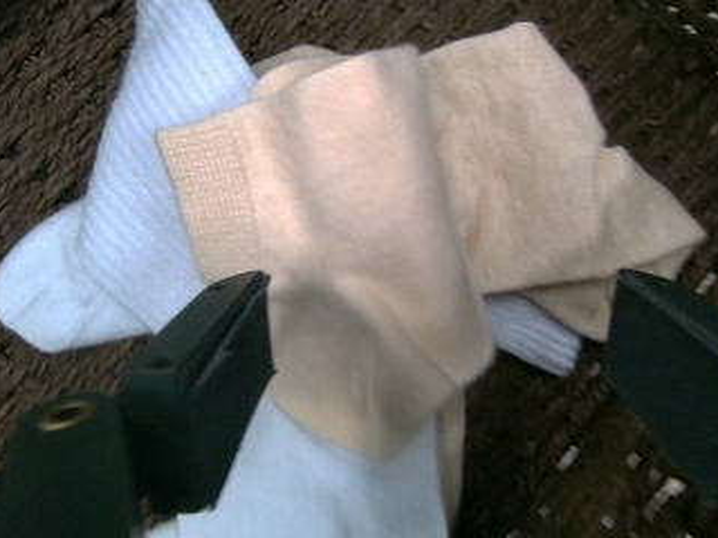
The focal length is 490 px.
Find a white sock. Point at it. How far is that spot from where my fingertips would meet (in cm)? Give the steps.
Where the fingertips would meet: pixel (434, 301), depth ≈ 11.4 cm
White sock: pixel (97, 279), depth ≈ 13.3 cm
Ahead = object depth − fingertip depth = 13.3 − 11.4 = 1.9 cm
Right of the fingertips ≈ -9.1 cm
Down from the fingertips ≈ -0.5 cm
Total distance = √(ahead² + right² + down²) = √(1.9² + (-9.1)² + (-0.5)²) = 9.3 cm
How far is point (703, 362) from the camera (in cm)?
7.1
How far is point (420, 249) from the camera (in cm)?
11.3
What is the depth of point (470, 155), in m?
0.159
